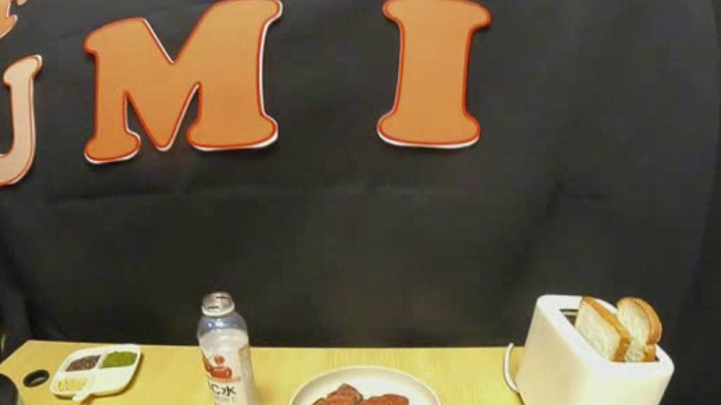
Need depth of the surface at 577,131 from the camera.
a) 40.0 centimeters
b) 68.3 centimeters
b) 68.3 centimeters
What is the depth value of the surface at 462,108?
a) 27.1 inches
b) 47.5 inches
a) 27.1 inches
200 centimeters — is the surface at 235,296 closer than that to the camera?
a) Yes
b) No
a) Yes
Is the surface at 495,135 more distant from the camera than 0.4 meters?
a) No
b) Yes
b) Yes
